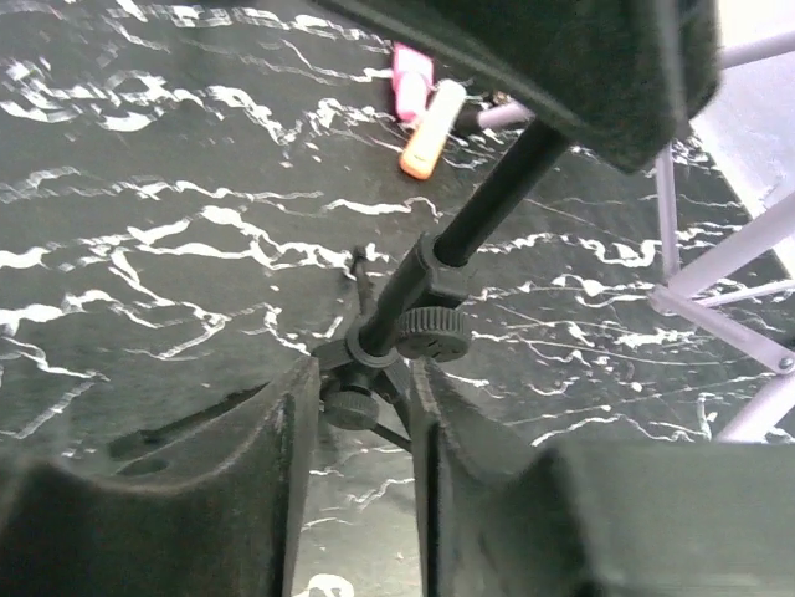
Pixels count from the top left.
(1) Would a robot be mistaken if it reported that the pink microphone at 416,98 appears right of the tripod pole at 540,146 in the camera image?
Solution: yes
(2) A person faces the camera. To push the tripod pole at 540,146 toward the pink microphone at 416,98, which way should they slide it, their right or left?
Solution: right
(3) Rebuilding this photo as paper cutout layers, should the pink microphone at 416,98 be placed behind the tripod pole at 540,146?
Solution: yes
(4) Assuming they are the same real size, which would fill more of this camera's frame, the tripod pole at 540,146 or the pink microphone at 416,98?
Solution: the tripod pole
